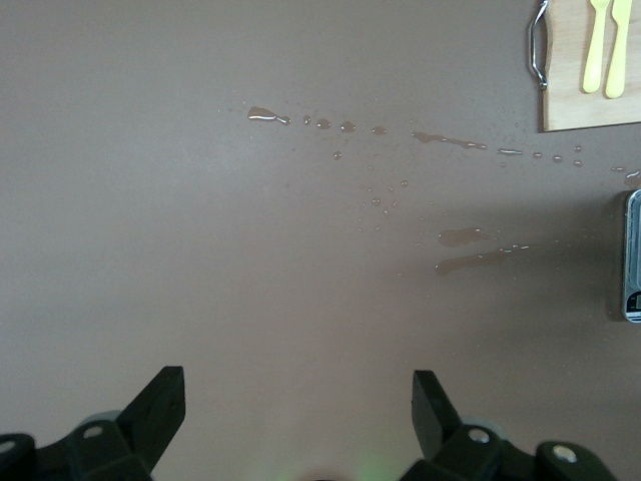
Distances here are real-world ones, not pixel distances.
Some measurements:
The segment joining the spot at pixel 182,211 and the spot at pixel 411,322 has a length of 16.0 inches.
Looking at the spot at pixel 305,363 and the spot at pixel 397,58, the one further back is the spot at pixel 305,363.
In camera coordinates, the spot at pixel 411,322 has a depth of 24.8 inches.
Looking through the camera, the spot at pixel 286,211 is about 23.9 inches away.
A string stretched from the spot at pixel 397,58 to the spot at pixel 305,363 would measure 19.5 inches.
